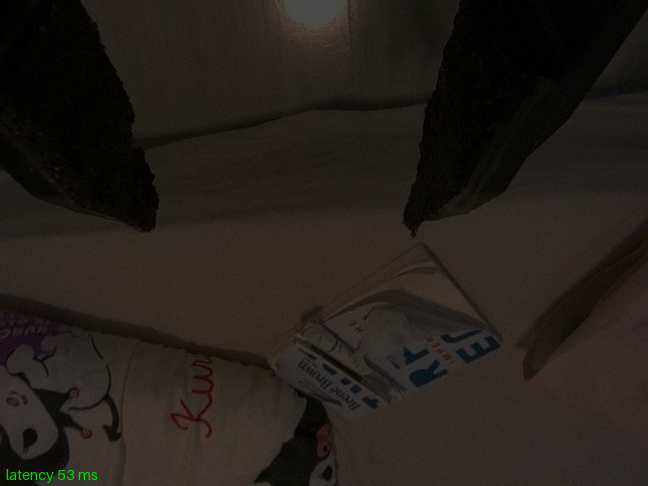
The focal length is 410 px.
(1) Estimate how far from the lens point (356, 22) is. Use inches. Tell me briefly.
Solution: The distance between the lens and point (356, 22) is 26.3 in.
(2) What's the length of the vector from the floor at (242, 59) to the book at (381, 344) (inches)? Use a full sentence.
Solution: Going straight from the floor at (242, 59) to the book at (381, 344) covers 22.1 in.
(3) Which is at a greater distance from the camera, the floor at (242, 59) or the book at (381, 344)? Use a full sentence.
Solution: Between the floor at (242, 59) and the book at (381, 344), the one lying at greater depth is the floor.
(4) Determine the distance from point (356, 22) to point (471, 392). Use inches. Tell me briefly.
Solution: Point (356, 22) and point (471, 392) sit about 22.9 in from each other.
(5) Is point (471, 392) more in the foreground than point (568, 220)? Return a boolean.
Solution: false
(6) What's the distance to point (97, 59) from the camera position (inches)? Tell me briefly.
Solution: Point (97, 59) sits 3.1 in from the camera.
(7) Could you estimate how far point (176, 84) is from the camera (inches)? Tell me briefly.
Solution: Looking through the camera, point (176, 84) is about 29.6 in away.
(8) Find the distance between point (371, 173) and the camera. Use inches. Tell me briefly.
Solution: The distance from the camera to point (371, 173) is 16.4 in.
